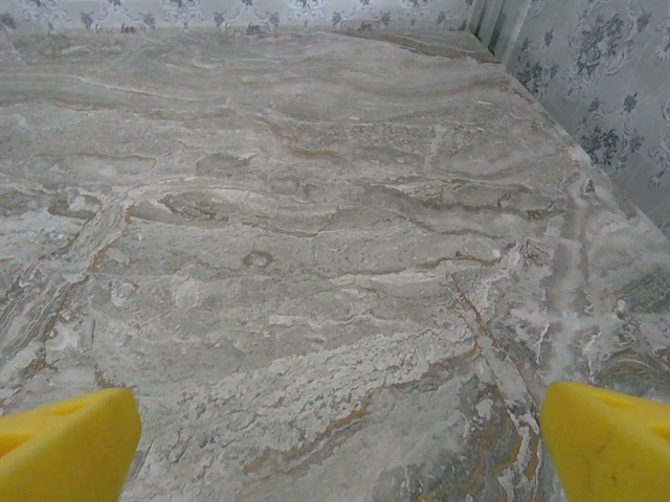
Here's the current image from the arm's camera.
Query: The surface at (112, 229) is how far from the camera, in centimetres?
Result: 20.7 cm
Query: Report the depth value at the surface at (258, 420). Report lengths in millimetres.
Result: 153 mm
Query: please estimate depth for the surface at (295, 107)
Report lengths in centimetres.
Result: 29.3 cm
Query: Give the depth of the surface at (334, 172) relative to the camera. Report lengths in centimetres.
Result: 25.0 cm
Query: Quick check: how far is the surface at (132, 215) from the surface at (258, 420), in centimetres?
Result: 12.9 cm
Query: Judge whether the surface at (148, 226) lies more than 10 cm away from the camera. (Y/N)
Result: Y
